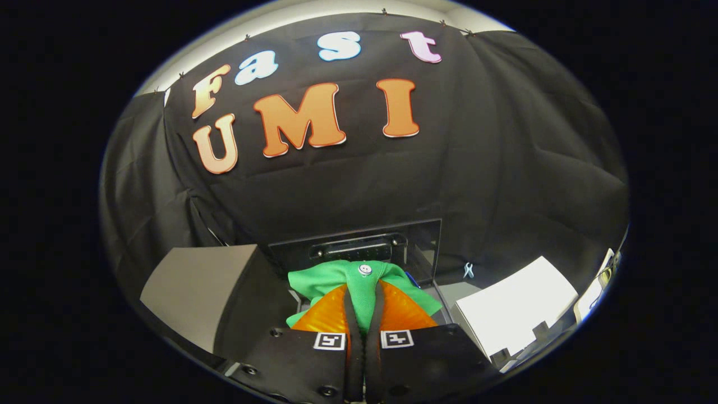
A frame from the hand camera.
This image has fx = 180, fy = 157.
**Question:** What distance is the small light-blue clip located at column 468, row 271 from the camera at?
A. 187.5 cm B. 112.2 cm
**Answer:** B

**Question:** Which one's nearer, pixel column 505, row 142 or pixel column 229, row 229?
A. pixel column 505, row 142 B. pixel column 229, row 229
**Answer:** A

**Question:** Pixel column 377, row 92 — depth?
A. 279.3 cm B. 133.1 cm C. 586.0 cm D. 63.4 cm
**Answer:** D

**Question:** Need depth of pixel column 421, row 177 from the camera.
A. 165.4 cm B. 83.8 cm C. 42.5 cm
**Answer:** B

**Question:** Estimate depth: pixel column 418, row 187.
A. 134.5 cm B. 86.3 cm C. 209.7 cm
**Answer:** B

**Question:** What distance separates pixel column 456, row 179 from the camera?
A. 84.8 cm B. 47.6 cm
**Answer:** A

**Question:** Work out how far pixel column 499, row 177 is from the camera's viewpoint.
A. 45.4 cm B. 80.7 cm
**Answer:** B

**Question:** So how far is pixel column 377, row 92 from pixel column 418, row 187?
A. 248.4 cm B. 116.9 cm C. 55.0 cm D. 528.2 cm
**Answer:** C

